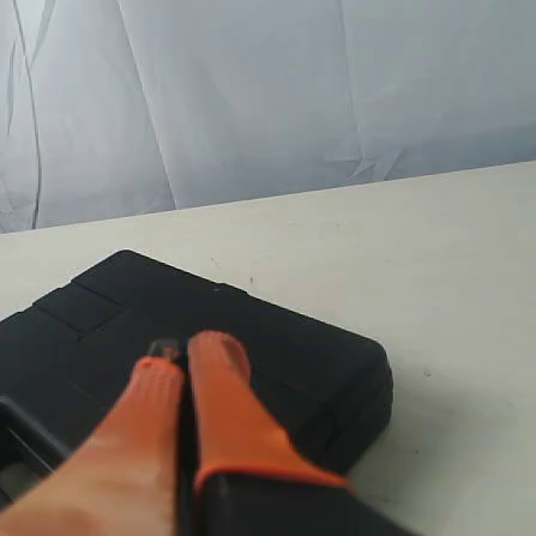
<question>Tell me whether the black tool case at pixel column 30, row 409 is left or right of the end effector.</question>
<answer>left</answer>
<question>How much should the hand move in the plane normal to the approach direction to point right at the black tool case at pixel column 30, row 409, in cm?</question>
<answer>left: 9.0, down: 15.0</answer>
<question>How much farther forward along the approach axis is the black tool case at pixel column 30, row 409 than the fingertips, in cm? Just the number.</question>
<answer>18.6</answer>
